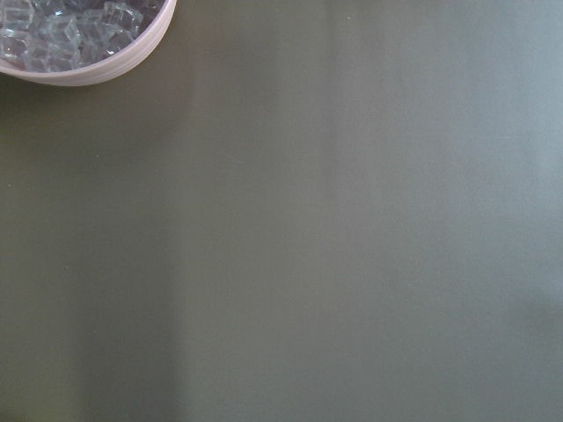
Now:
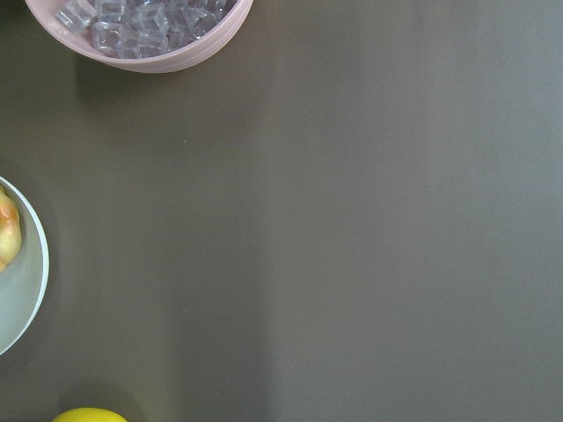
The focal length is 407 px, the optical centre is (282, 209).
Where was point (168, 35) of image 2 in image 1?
[81, 48]
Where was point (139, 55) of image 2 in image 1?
[47, 67]
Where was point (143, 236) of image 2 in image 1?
[50, 255]
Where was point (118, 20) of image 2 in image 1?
[25, 28]
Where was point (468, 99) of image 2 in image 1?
[374, 126]
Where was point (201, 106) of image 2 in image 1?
[117, 121]
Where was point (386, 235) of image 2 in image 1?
[300, 252]
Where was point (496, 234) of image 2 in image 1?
[398, 250]
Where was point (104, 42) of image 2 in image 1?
[9, 50]
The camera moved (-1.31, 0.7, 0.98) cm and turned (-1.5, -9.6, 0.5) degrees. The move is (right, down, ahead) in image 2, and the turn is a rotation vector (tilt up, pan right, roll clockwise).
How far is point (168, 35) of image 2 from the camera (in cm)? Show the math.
Match in image 1: (81, 48)
Lens distortion: small
With the camera's turn undone = (81, 48) rotated by (1.5, 9.6, -0.5) degrees = (157, 48)
Disparity in y = 48 − 35 = 13 px
Pixels from centre = 48 − 209 = -161 px
Depth = (focal length × move down − pixels from centre × move ahead) ÷ disparity = (407 × 0.7 − (-161) × 0.98) ÷ 13 = (284.9 − (-157.78)) ÷ 13 = 442.68 ÷ 13 = 34.1 cm
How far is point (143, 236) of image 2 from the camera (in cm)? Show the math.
Match in image 1: (50, 255)
Lens distortion: small
With the camera's turn undone = (50, 255) rotated by (1.5, 9.6, -0.5) degrees = (134, 243)
Disparity in x = 134 − 143 = -9 px, too small to triangulate
Depth by eye ≈ 39.6 cm
